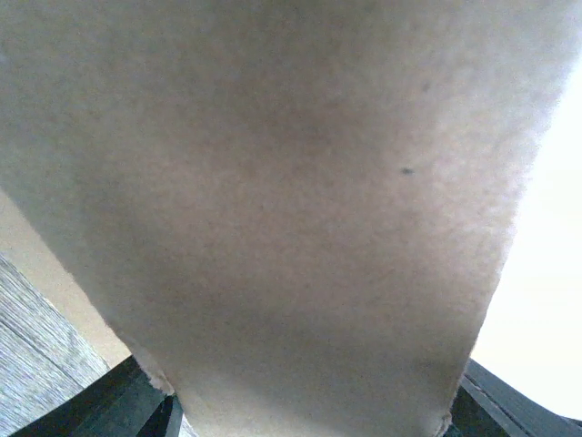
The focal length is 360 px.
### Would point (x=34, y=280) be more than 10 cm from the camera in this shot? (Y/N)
Y

